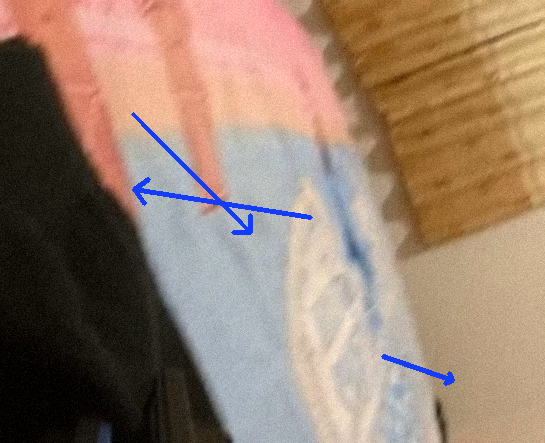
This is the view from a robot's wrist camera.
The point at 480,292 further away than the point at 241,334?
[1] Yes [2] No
[1]
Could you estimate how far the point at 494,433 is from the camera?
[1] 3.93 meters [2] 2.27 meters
[2]
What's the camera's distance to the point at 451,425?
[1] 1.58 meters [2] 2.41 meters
[2]
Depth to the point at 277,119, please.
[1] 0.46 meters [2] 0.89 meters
[1]
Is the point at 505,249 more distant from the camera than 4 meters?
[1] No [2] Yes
[1]
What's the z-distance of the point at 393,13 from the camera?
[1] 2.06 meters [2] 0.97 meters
[1]
